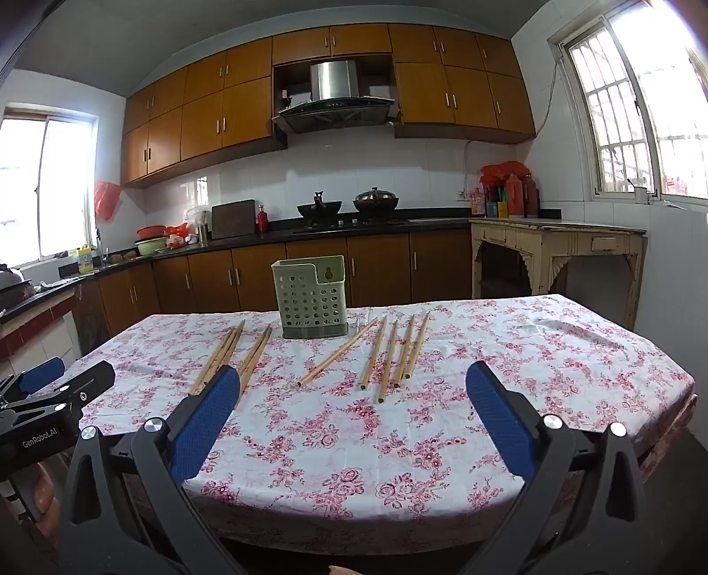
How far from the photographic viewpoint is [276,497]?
6.95 inches

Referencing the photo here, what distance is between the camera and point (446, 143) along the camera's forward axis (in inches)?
76.69

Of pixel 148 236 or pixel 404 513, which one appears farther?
pixel 148 236

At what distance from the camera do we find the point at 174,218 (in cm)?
215.3

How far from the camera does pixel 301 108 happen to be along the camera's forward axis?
1.52 meters

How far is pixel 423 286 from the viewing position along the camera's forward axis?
5.512ft

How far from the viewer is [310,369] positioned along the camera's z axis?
39.6 centimetres

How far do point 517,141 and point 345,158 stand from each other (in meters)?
1.50

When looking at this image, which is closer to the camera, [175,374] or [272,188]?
[175,374]

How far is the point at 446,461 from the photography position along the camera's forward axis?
0.685 feet

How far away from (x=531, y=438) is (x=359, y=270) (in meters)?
1.61

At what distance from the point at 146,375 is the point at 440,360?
49.5 cm

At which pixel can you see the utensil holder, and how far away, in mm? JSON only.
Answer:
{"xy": [309, 301], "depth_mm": 487}

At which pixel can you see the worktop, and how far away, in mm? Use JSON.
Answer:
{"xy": [553, 354], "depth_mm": 345}

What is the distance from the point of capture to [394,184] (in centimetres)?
205.1

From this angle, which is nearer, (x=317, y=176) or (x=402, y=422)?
(x=402, y=422)

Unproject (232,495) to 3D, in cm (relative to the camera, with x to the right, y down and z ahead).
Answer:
(-10.8, 18.6, 17.3)

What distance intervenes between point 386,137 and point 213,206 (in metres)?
1.56

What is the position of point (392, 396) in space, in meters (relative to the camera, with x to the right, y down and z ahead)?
(0.049, 0.136, 0.318)
